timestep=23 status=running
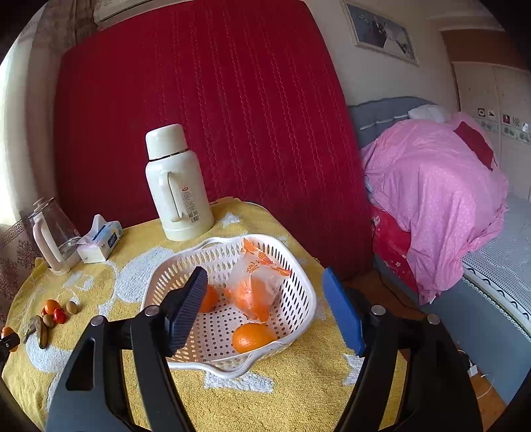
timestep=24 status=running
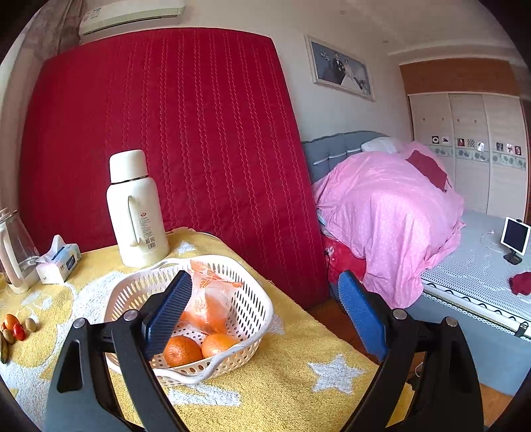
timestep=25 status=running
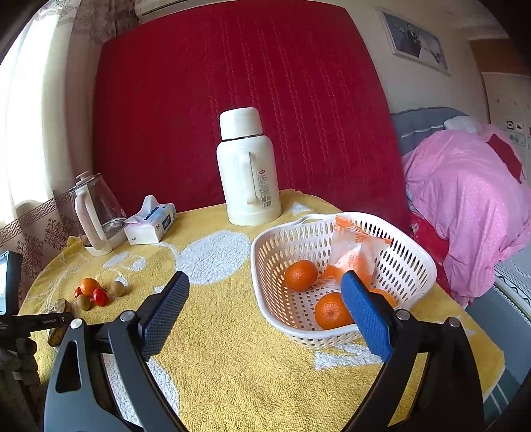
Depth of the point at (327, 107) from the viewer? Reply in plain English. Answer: The point at (327, 107) has a depth from the camera of 0.896 metres.
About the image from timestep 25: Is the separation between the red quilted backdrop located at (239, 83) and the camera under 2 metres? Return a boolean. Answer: True
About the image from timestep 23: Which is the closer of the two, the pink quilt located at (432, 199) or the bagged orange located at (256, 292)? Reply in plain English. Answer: Comparing the pink quilt located at (432, 199) with the bagged orange located at (256, 292), the nearer to the camera is the bagged orange.
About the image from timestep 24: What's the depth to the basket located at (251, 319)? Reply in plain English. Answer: From the lens, the basket located at (251, 319) is about 0.197 metres away.
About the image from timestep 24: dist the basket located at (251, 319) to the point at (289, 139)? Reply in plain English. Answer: As the crow flies, the basket located at (251, 319) to the point at (289, 139) is 1.120 metres.
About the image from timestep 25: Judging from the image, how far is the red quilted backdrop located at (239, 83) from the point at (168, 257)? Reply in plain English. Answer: Measured point to point, the red quilted backdrop located at (239, 83) and the point at (168, 257) are 0.900 metres apart.
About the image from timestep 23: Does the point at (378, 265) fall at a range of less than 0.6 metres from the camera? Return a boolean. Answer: False
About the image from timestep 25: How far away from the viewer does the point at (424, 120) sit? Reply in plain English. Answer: As far as I can tell, the point at (424, 120) is 1.101 metres from the camera.
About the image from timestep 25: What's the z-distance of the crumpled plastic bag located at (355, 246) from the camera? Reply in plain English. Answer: In camera coordinates, the crumpled plastic bag located at (355, 246) has a depth of 0.204 metres.
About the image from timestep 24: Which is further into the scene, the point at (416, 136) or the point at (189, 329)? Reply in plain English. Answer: Of the point at (416, 136) and the point at (189, 329), the one farther from the camera is the point at (416, 136).
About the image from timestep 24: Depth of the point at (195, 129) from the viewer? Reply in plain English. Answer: The distance from the camera to the point at (195, 129) is 0.923 metres.
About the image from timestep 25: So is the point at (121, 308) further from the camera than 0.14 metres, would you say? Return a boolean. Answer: True
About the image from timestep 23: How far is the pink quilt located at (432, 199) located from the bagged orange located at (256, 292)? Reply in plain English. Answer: The bagged orange located at (256, 292) lies at a distance from the pink quilt located at (432, 199) of about 0.895 metres.
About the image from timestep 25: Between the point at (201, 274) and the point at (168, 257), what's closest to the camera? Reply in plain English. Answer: Looking at the point at (201, 274) and the point at (168, 257), the camera sits closer to the point at (201, 274).
